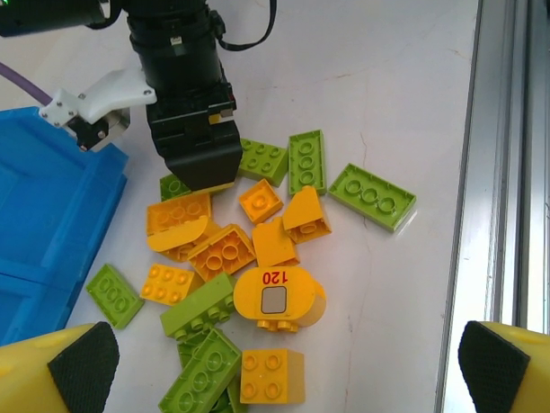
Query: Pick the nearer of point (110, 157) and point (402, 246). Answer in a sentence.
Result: Checking point (110, 157) against point (402, 246), the one with less depth is point (402, 246).
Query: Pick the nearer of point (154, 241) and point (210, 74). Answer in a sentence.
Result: Checking point (154, 241) against point (210, 74), the one with less depth is point (210, 74).
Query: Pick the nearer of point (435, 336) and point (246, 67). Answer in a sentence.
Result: Checking point (435, 336) against point (246, 67), the one with less depth is point (435, 336).
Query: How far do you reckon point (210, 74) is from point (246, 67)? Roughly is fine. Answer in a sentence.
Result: The estimated distance from point (246, 67) to point (210, 74) is 0.19 meters.
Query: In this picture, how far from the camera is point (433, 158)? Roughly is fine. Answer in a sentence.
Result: The camera is separated from point (433, 158) by 0.29 meters.
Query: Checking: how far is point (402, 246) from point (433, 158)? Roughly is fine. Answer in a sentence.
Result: Between point (402, 246) and point (433, 158), the distance is 0.08 meters.
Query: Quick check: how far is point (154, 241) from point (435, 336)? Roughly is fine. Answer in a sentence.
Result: The vector from point (154, 241) to point (435, 336) has a length of 0.24 meters.
